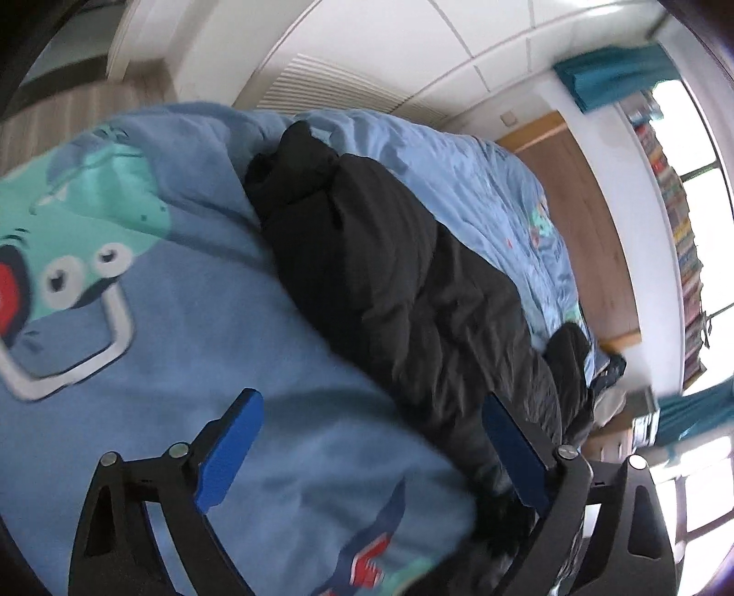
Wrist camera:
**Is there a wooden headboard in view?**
yes

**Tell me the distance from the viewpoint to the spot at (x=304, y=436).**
14.9 centimetres

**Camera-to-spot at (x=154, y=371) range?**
10.6 centimetres

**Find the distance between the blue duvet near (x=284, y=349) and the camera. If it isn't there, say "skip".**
15.8 centimetres

